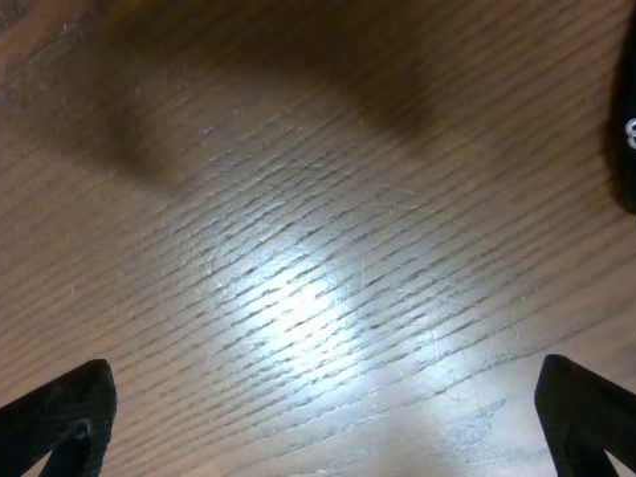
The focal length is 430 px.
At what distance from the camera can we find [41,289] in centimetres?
14.5

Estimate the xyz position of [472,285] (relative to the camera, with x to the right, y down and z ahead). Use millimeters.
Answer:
(53, 16, 146)

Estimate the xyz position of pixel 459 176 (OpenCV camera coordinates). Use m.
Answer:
(0.043, -0.019, 0.131)

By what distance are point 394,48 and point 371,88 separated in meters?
0.012

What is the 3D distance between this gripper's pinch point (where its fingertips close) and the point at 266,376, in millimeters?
71

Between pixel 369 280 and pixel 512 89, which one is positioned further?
pixel 369 280

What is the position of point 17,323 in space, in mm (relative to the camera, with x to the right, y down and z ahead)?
(-105, 30, 151)

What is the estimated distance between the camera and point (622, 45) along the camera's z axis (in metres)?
0.117

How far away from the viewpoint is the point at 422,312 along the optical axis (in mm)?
150

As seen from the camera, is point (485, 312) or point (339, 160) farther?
point (485, 312)

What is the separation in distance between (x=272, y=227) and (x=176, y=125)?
0.041 m

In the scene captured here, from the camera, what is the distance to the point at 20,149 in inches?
5.00

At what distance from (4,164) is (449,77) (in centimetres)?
13.3

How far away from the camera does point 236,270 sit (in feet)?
0.470

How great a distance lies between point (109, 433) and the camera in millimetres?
95

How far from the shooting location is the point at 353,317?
151 mm

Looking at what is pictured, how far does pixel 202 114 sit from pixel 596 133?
0.383ft

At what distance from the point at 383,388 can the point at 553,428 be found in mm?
82

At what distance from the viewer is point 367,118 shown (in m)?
0.124

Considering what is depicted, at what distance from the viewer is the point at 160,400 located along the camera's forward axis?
16.5cm

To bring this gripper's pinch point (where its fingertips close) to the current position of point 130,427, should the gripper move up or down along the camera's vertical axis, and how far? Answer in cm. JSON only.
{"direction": "down", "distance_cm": 4.0}

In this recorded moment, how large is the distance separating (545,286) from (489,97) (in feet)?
0.226

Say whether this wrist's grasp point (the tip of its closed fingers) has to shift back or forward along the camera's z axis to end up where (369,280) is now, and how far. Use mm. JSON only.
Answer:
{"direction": "forward", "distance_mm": 50}

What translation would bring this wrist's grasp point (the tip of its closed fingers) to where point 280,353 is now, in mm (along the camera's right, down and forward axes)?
(-14, 7, 62)

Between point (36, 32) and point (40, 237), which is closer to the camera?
point (36, 32)
